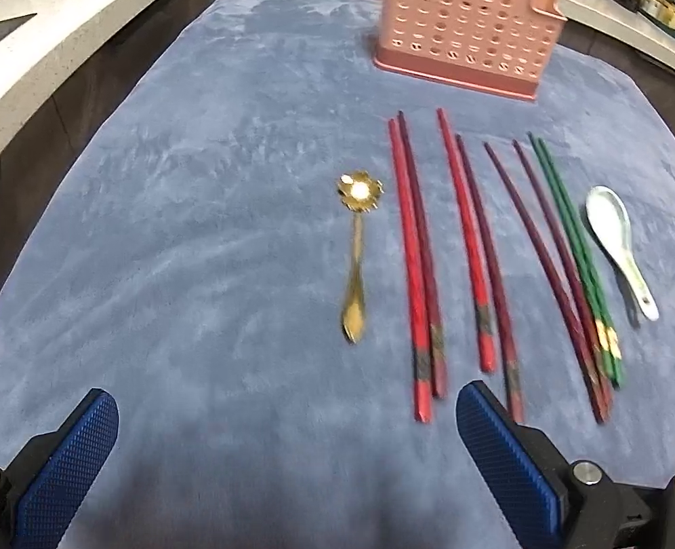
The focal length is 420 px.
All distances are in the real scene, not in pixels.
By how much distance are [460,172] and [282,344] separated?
7.52 inches

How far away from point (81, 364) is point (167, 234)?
0.10 m

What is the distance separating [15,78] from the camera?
9.36 inches

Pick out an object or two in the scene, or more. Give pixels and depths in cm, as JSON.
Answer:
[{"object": "white ceramic spoon", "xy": [618, 246], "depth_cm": 27.6}, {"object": "gold spoon", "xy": [354, 259], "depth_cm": 25.2}, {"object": "pink perforated utensil holder", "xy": [469, 11], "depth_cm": 32.0}, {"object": "blue cloth", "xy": [214, 204], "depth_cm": 26.4}]

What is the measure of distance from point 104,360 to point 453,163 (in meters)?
0.28

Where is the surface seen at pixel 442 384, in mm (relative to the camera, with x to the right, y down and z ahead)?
(57, 58, 211)

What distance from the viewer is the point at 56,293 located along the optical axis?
0.21m

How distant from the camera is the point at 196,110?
321mm

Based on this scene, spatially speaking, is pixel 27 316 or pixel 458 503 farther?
pixel 27 316

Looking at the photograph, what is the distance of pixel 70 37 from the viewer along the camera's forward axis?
29.0 cm

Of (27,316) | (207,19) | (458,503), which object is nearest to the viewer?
(458,503)

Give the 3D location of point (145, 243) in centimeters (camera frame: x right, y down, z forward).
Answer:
(-12.0, -1.9, 24.1)

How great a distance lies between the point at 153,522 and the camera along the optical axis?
15.7 centimetres

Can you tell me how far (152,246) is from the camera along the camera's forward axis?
0.24 m

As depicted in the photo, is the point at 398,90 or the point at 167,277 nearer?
the point at 167,277

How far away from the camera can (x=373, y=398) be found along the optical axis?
0.677 feet

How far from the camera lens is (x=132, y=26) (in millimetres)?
404

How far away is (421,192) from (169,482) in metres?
0.24
